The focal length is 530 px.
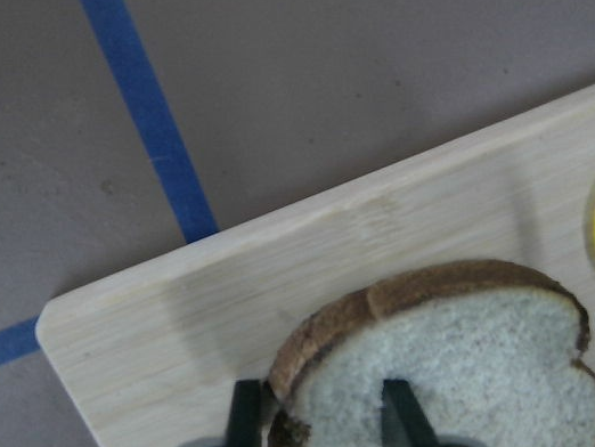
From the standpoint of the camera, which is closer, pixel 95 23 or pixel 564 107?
pixel 95 23

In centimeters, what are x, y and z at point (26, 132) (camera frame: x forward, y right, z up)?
(13.6, -7.1, 2.4)

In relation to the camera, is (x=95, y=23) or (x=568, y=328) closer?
(x=95, y=23)

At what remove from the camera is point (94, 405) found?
145mm

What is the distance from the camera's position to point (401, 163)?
157 millimetres

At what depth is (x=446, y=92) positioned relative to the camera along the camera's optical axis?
0.517 feet

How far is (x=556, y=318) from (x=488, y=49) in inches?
3.13

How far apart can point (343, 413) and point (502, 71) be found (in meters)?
0.109

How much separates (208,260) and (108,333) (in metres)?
0.033

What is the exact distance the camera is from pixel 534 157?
151 millimetres

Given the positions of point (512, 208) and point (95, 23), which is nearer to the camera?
point (95, 23)

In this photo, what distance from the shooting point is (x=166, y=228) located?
0.151m

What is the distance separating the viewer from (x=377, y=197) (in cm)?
14.6

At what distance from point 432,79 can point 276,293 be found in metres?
0.077

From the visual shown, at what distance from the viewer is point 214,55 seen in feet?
0.462

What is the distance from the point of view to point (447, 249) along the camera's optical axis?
15.3 centimetres

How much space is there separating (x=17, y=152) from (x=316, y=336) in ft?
0.305

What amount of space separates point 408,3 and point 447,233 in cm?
6.5

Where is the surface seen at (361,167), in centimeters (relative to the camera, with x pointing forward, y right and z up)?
(15.8, 1.9, 1.7)

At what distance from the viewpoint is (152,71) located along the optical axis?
139 millimetres

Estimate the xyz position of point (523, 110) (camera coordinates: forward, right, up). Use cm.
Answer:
(16.4, 6.9, 3.5)
